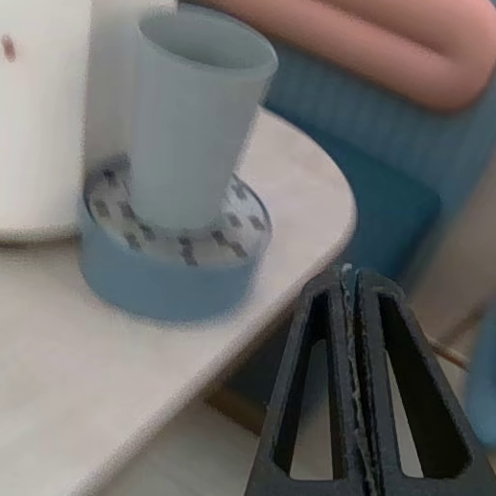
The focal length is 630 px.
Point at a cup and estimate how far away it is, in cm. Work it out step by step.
Pixel: (194, 134)
Edges: (193, 228), (210, 10)
Size in pixels = √((210 − 193)² + (228 − 10)²) = 219 px
Physical size ≈ 12.6 cm
Depth = focal length × physical size / size in pixels = 630 × 12.6 / 219 = 36.2 cm
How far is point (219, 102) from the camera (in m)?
0.325
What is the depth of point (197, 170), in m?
0.358
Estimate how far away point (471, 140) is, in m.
1.262
